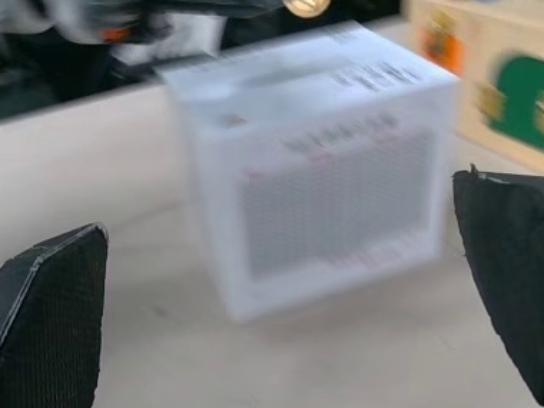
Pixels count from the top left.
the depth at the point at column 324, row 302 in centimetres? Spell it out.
Forty-three centimetres

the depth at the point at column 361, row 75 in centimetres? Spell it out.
Thirty-six centimetres

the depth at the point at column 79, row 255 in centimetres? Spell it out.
Nine centimetres

